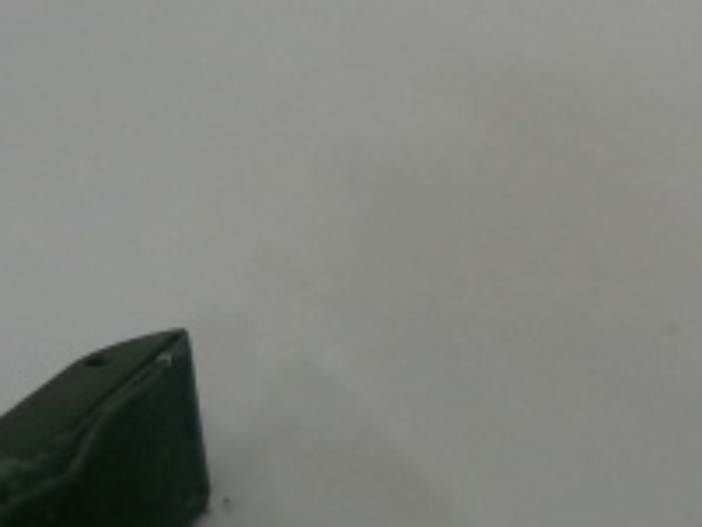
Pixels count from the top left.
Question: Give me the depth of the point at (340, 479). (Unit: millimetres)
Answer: about 105 millimetres

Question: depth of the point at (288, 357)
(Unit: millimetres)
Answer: about 116 millimetres

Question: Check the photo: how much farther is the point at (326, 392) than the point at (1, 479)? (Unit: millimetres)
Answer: about 52 millimetres

